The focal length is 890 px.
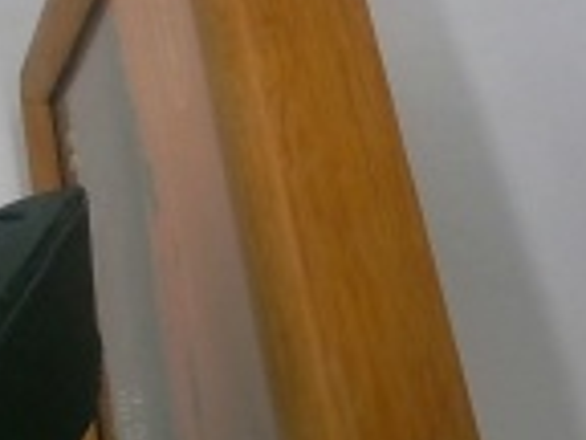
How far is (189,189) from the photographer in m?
0.130

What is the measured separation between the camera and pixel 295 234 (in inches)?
3.95

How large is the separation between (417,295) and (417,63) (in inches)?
5.54

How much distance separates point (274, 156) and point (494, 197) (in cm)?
13.1

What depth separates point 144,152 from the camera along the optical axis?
150 millimetres

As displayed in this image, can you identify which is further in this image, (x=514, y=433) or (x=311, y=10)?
(x=514, y=433)

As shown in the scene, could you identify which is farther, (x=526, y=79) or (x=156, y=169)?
(x=526, y=79)

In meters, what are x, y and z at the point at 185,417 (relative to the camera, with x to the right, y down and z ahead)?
(-0.017, 0.031, 0.143)

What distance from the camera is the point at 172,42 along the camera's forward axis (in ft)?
0.435

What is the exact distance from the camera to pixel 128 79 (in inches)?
6.12

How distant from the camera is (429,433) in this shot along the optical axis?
9.6 centimetres

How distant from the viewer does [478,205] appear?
0.222 meters

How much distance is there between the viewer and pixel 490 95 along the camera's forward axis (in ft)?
0.754

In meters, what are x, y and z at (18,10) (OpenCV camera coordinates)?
(-0.073, -0.056, 0.233)

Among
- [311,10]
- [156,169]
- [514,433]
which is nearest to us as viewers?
[311,10]

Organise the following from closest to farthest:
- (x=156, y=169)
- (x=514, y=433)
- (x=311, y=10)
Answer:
(x=311, y=10) < (x=156, y=169) < (x=514, y=433)

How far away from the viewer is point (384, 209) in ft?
0.342

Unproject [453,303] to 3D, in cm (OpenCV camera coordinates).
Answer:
(3.9, 2.0, 21.6)

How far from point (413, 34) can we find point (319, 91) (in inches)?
5.26

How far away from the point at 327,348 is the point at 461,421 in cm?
1.7

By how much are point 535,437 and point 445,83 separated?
91 mm

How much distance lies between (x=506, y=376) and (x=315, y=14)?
12.7 centimetres

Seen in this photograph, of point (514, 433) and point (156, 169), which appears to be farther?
point (514, 433)
